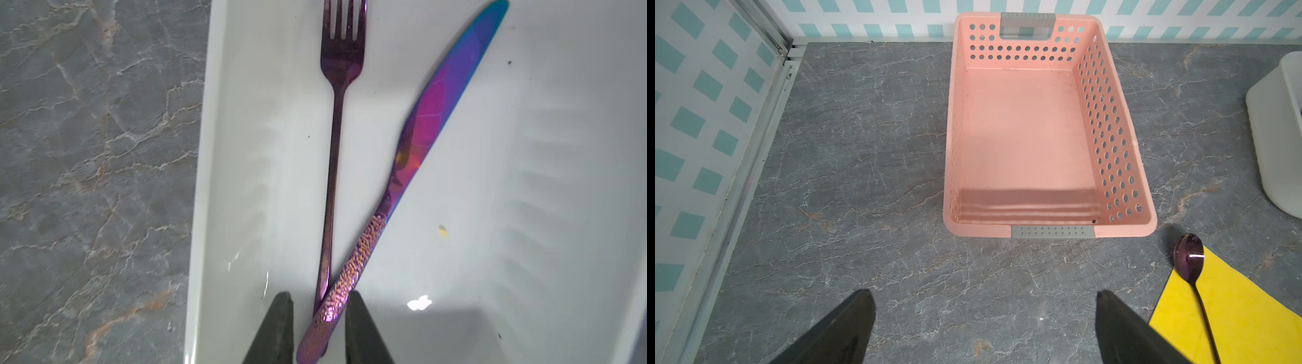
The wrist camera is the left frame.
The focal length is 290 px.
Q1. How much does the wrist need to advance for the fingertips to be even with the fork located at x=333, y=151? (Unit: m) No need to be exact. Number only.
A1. 0.08

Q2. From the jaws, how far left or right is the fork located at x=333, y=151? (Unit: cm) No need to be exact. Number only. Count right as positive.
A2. 1

